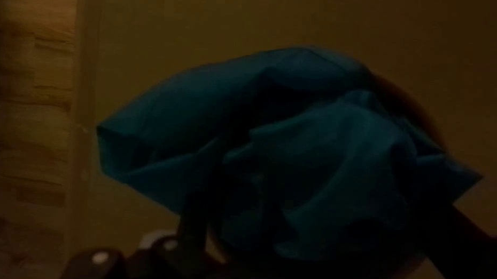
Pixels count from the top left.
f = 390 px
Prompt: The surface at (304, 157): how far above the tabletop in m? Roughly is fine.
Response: It's 0.15 meters up.

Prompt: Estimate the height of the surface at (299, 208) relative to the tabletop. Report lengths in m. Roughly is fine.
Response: Its height is 0.15 meters.

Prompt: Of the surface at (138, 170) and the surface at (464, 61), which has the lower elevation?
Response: It's the surface at (464, 61).

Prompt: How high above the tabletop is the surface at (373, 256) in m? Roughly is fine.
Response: Its height is 0.13 meters.

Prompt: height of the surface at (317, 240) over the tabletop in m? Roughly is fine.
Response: It's 0.15 meters up.

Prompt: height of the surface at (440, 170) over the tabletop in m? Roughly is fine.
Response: It's 0.14 meters up.

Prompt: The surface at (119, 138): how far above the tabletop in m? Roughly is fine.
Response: Its height is 0.12 meters.

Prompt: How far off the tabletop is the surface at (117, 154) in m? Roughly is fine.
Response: It's 0.12 meters up.

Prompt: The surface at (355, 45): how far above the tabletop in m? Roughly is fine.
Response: Its height is 0.00 meters.

